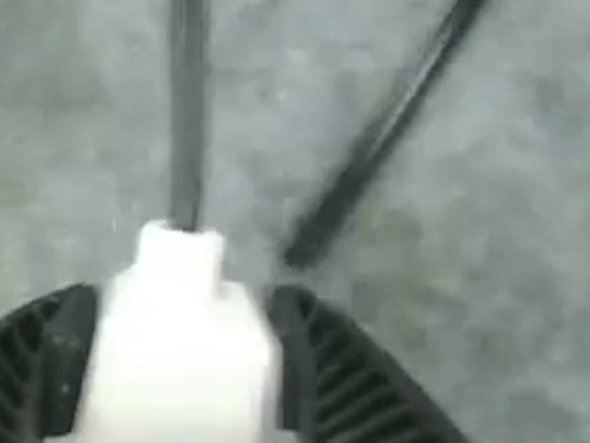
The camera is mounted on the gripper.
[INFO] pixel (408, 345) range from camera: 0.186m
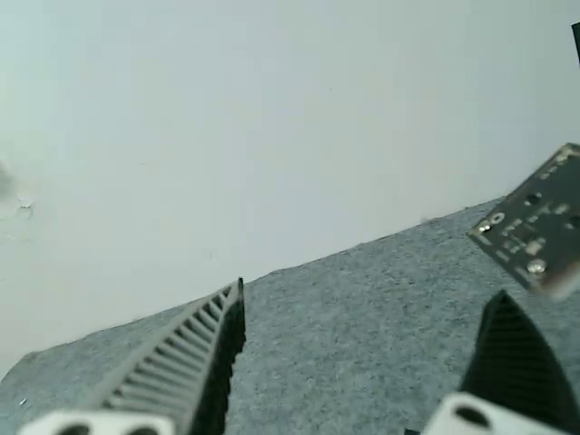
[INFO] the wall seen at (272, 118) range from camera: 0.433m
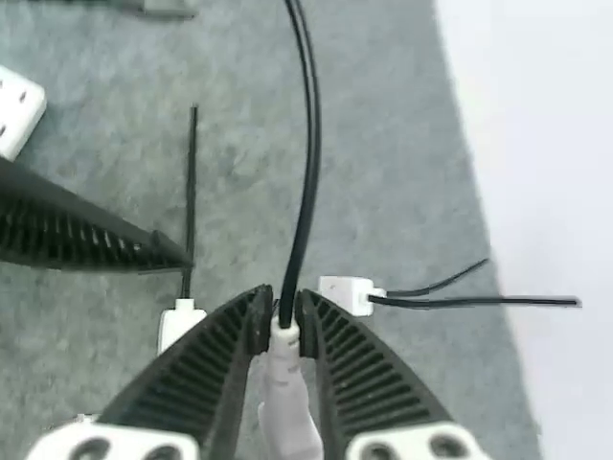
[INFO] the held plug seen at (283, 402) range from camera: 0.130m
